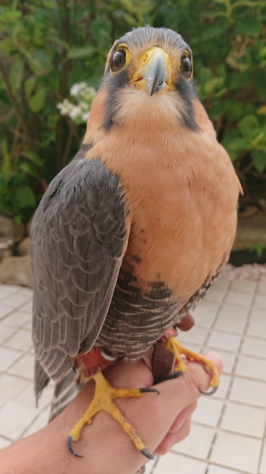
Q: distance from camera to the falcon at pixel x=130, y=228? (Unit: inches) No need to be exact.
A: Somewhere near 11 in.
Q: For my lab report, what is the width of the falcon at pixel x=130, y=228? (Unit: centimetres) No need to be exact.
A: My estimate is 11 cm.
